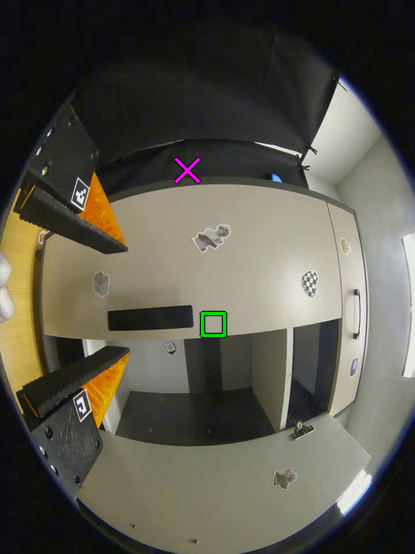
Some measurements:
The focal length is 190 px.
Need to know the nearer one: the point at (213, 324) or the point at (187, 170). point at (213, 324)
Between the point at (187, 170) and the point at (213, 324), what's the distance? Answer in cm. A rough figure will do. 73
